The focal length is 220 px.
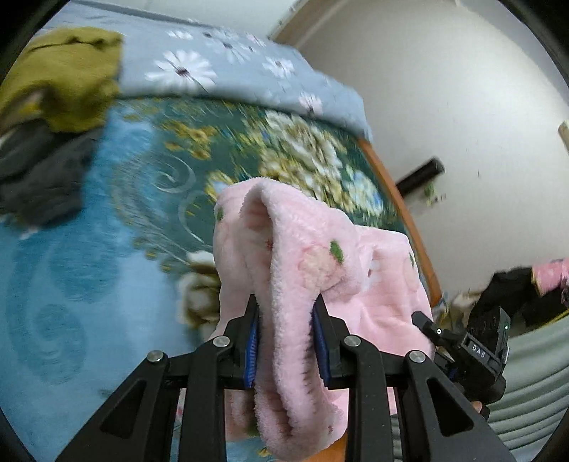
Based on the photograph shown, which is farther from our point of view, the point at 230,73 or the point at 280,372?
the point at 230,73

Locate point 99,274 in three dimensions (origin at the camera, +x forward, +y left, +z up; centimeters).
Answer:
(19.8, 22.7, -3.7)

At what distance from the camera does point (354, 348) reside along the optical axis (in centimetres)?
7.3

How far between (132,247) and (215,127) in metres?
0.32

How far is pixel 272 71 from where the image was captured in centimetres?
55.9

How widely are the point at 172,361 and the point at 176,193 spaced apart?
0.29 metres

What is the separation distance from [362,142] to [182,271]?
2.931 ft

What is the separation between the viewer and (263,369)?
0.09 m

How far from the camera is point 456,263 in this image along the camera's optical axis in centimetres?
146.5

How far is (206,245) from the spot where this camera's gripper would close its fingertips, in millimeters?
209

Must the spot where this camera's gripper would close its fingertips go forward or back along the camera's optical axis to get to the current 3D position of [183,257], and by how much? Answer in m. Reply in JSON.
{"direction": "forward", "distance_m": 0.147}

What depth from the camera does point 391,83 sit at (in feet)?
4.66

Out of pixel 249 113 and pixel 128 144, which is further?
pixel 249 113

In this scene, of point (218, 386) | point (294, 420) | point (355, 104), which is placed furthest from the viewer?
point (355, 104)

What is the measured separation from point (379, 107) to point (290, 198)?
6.939 ft

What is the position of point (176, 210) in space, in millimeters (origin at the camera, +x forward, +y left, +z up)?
(295, 158, 49)

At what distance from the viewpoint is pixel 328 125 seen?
2.426 feet

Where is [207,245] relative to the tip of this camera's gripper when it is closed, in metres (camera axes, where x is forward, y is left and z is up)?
(0.175, 0.108, 0.033)

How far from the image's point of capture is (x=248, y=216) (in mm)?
128

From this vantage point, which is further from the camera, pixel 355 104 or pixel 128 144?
pixel 355 104

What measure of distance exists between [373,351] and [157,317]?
0.820 feet

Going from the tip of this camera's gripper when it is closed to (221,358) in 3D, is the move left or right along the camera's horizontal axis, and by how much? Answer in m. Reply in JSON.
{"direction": "left", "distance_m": 0.023}

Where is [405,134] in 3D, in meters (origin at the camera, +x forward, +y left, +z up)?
(1.520, -1.077, 0.962)

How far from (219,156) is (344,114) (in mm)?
617

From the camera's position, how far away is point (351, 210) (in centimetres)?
56.7

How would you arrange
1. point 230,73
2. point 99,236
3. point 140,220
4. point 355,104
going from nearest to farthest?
1. point 99,236
2. point 140,220
3. point 230,73
4. point 355,104

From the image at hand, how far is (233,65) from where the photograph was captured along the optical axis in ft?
1.56
